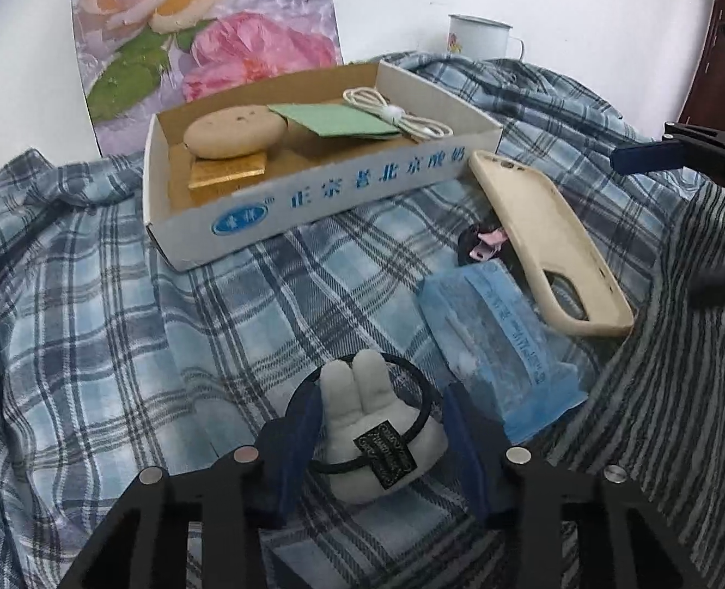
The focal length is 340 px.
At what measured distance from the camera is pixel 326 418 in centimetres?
11.0

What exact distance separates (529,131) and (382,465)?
0.311 meters

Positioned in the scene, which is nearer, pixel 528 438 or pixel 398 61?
pixel 528 438

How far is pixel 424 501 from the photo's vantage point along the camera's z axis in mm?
101

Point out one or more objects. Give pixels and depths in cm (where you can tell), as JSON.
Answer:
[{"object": "blue tissue pack", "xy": [496, 339], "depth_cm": 11.5}, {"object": "cardboard box", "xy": [327, 194], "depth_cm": 18.4}, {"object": "beige phone case", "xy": [547, 245], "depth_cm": 17.4}, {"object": "round tan cushion", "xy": [235, 129], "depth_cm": 20.3}, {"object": "white enamel mug", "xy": [477, 38], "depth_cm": 38.0}, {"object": "white plush bunny hair tie", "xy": [370, 425]}]

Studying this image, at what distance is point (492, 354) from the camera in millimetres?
116

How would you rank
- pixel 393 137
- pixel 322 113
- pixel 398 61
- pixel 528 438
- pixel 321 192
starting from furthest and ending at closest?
pixel 398 61 → pixel 393 137 → pixel 322 113 → pixel 321 192 → pixel 528 438

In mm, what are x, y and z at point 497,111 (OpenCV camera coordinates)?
(140, -196, 296)

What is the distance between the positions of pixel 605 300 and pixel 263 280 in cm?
19.0

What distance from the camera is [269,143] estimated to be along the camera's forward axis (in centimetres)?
21.4

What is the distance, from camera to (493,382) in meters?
0.113

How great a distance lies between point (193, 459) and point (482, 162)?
0.798 ft

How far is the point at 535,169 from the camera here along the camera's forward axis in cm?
22.3

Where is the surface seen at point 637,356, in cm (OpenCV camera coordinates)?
(12.7, 2.8, 11.4)

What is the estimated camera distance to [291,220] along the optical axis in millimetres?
187

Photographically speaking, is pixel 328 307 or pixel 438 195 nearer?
pixel 328 307

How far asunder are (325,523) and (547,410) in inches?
3.55

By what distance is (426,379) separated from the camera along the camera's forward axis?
130 mm
